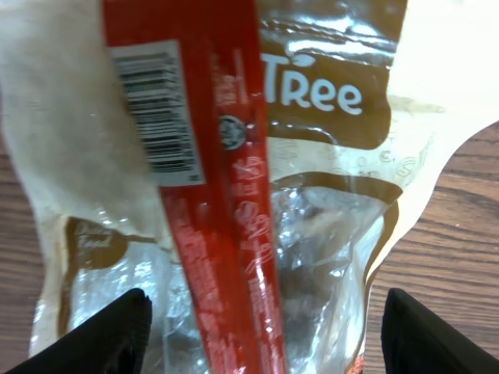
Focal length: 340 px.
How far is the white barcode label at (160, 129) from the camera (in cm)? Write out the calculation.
Physical size ≈ 3.1 cm
Edge pixels: (144, 45), (171, 185)
Apparent size = sqrt((171 - 144)^2 + (185 - 45)^2) = 143 px
Distance from the camera = focal length * physical size / apparent size = 340 * 3.1 / 143 = 7.4 cm
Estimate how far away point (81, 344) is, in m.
0.065
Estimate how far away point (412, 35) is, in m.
0.091
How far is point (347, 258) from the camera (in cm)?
11.1
